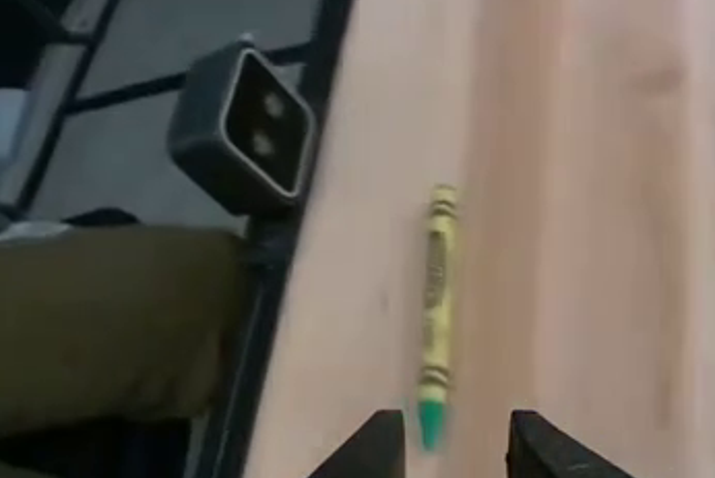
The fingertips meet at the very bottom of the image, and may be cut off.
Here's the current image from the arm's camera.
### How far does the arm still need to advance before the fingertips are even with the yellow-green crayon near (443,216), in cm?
13.3 cm.

